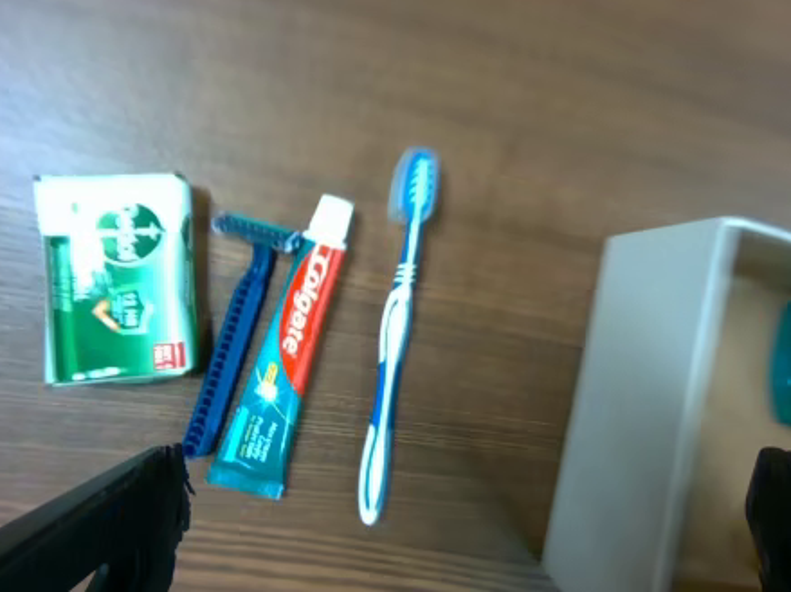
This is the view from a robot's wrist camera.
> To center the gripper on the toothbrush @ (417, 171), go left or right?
left
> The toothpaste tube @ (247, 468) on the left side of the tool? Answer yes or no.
yes
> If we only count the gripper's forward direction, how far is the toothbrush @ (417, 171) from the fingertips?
approximately 20.9 centimeters
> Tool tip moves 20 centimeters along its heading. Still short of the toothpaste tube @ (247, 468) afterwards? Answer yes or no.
no
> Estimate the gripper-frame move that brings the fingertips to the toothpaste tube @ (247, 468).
10.5 centimeters to the left; 13.2 centimeters down; 13.4 centimeters forward
